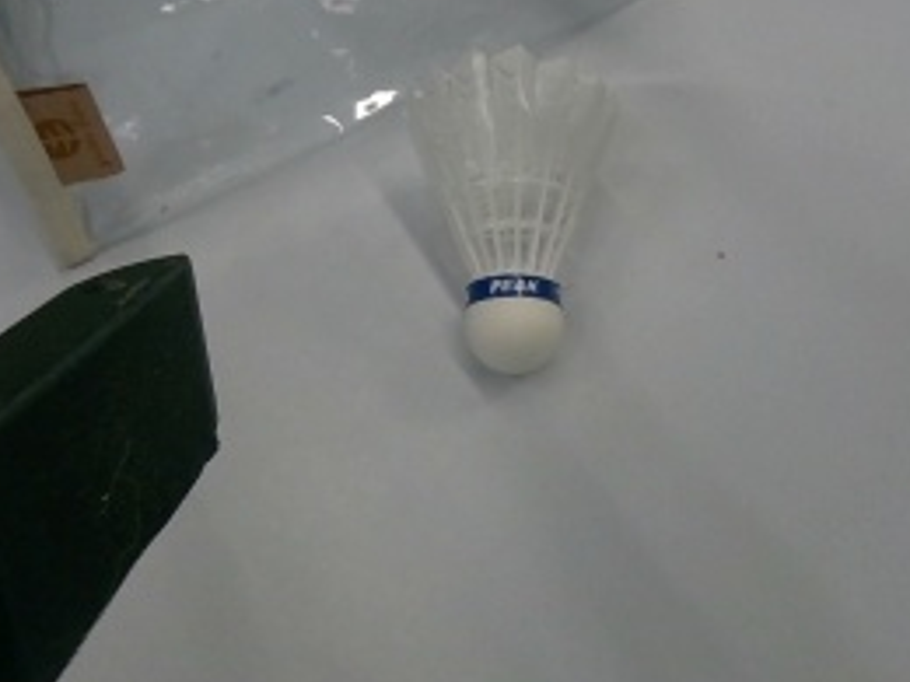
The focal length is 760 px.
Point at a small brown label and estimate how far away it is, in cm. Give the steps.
Position in the image: (64, 117)
Opposite edges: (52, 88), (94, 176)
Size in the image = √((94 - 52)² + (176 - 88)²) = 98 px
Real size ≈ 2.8 cm
Distance = focal length × real size / size in the image = 760 × 2.8 / 98 = 21.7 cm
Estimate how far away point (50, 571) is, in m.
0.06
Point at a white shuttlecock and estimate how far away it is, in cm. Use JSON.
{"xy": [509, 113], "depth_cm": 20.0}
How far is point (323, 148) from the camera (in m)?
0.26
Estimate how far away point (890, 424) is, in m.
0.20
